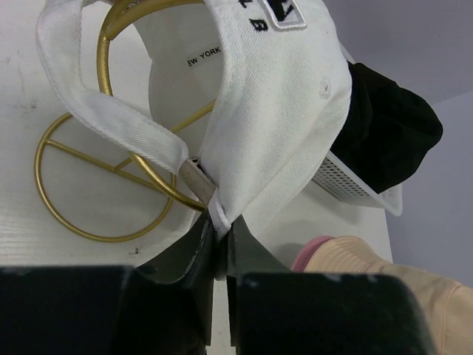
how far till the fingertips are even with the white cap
2.1 centimeters
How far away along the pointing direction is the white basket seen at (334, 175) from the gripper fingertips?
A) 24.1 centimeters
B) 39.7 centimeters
A
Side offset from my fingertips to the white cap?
1.6 centimeters right
